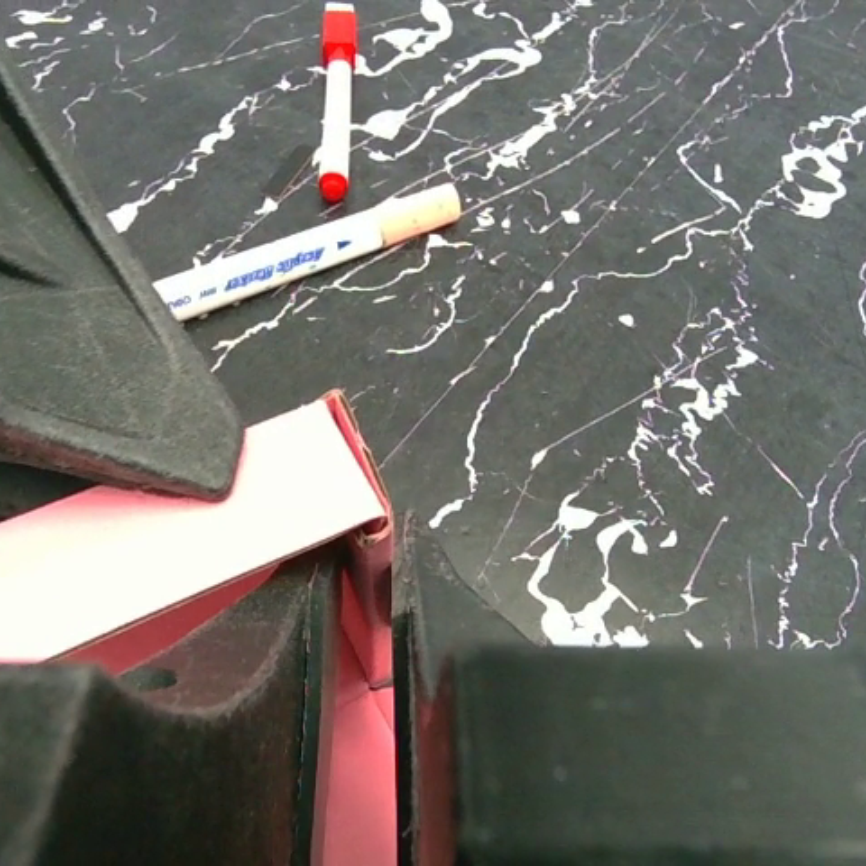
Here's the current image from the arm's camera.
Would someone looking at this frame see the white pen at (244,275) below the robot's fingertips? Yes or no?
no
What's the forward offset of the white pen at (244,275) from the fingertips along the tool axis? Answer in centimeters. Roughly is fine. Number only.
10
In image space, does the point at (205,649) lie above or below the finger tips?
below
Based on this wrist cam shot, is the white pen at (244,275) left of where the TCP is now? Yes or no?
yes
